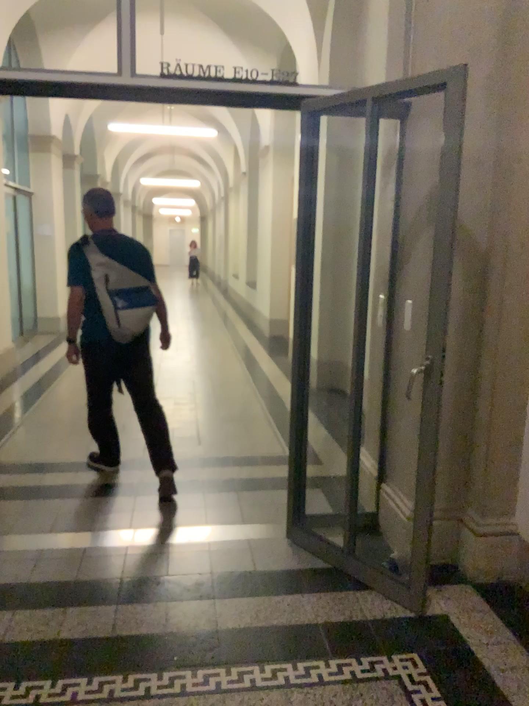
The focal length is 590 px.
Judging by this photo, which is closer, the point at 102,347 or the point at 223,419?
the point at 102,347

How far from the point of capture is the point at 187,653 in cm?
215

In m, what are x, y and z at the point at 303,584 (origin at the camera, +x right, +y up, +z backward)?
(0.17, -1.05, -2.61)

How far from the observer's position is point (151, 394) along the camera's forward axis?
11.7 ft

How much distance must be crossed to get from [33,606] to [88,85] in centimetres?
223

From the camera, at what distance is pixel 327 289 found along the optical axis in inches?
179

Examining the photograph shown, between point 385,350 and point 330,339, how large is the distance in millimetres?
1452

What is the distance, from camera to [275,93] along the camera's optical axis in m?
2.74

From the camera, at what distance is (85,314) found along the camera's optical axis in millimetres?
3402

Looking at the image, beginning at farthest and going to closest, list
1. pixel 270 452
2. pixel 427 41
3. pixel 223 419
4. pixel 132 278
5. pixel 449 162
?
pixel 223 419 > pixel 270 452 > pixel 132 278 > pixel 427 41 > pixel 449 162

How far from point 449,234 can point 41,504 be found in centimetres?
260

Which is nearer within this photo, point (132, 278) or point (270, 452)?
point (132, 278)

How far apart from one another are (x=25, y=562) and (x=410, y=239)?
2.34 m

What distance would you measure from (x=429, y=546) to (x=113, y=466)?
6.61 feet

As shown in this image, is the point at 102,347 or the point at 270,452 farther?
the point at 270,452

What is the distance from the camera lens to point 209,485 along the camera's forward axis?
3668 mm

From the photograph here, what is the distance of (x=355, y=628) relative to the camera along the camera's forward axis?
2.32 m

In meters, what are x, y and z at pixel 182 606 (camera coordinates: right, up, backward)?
(-0.33, -1.07, -2.42)

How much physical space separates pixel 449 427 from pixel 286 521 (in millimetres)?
1008

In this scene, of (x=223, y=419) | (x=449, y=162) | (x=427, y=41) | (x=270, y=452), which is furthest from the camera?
(x=223, y=419)

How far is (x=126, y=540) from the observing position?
2.95 m

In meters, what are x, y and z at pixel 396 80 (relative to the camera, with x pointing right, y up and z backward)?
(0.51, 1.02, -2.28)

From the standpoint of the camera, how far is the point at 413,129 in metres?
2.69
